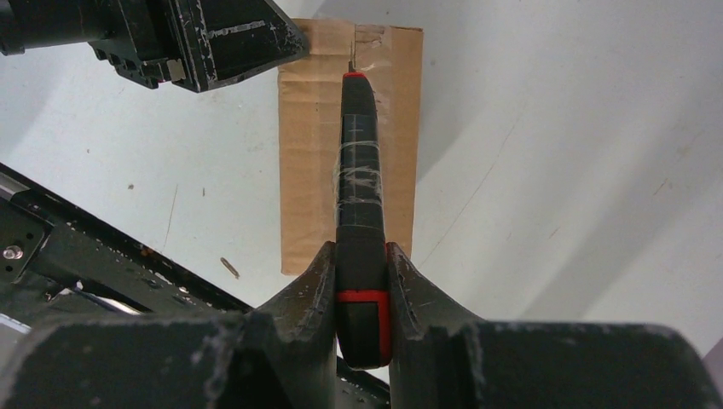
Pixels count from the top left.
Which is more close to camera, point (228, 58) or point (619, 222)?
Point (228, 58).
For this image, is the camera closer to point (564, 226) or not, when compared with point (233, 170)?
No.
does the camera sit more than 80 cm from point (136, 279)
No.
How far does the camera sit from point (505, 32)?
36.8 cm.
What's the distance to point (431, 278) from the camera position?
42.8 cm.
